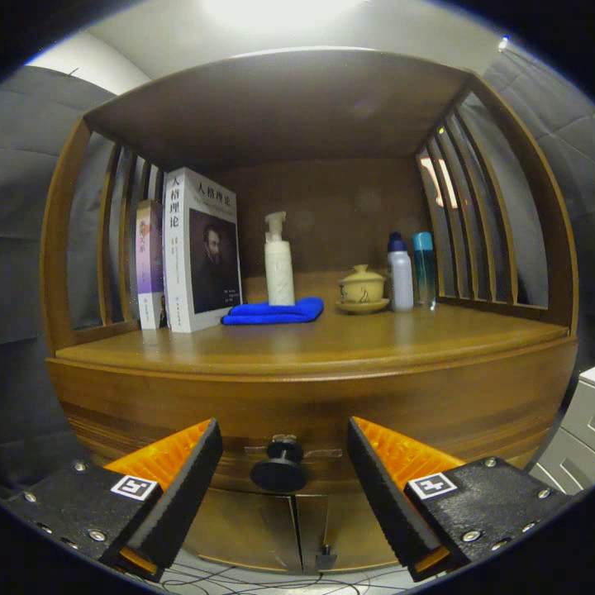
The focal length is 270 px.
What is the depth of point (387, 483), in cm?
7.4
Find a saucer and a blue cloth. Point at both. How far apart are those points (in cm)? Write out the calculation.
Saucer: pixel (372, 307), depth: about 39.4 cm
Blue cloth: pixel (251, 312), depth: about 39.8 cm
Difference across the image: about 18.1 cm
Depth difference = 39.8 - 39.4 = 0.4 cm
Total distance = sqrt(difference across the image^2 + depth difference^2) = sqrt(18.1^2 + 0.4^2) = 18.1 cm
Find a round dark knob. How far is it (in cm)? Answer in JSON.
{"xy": [277, 473], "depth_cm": 13.8}
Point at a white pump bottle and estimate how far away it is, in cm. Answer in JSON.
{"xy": [277, 246], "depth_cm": 43.4}
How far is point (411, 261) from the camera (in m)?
0.455
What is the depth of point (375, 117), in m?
0.325
